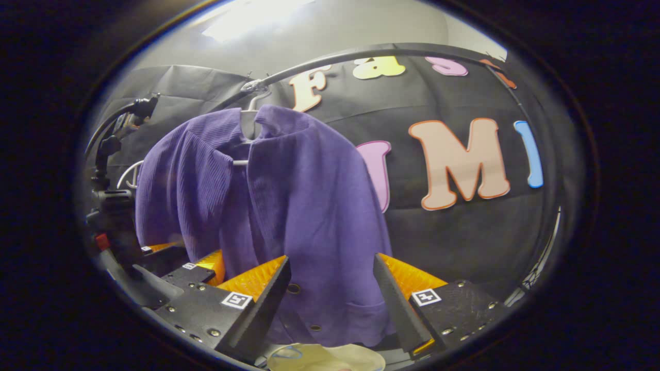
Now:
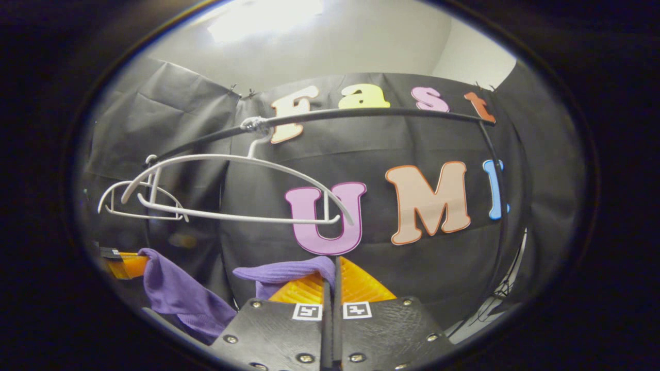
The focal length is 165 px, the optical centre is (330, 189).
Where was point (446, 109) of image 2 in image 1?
[464, 71]
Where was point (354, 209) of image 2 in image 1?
[379, 169]
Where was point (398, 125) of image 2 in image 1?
[417, 84]
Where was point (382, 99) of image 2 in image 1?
[396, 64]
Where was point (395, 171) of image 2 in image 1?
[419, 126]
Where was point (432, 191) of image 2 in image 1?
[464, 148]
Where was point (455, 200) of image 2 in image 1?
[490, 159]
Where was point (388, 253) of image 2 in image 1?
[420, 220]
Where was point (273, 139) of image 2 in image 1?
[295, 109]
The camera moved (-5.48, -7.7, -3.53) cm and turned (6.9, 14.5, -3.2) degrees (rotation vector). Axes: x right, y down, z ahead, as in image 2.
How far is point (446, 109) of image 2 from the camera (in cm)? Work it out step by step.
Same point in image 1: (464, 71)
Lens distortion: too large to triangulate
Estimated depth ≈ 58.1 cm
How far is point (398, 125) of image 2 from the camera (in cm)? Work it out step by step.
Same point in image 1: (417, 84)
Lens distortion: too large to triangulate
Estimated depth ≈ 59.6 cm
